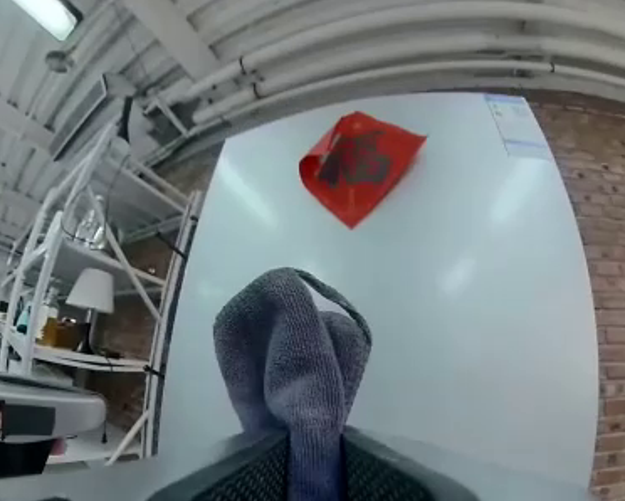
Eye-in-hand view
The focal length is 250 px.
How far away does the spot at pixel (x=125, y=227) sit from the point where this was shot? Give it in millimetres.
1558 mm.
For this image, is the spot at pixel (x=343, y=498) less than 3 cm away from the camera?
No.
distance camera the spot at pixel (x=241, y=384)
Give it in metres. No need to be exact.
0.11 m.
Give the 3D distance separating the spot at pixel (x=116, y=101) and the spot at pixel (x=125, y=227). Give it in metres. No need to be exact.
0.91 m.
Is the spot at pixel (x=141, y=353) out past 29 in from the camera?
Yes.
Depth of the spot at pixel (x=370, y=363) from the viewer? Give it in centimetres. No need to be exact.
22 cm.
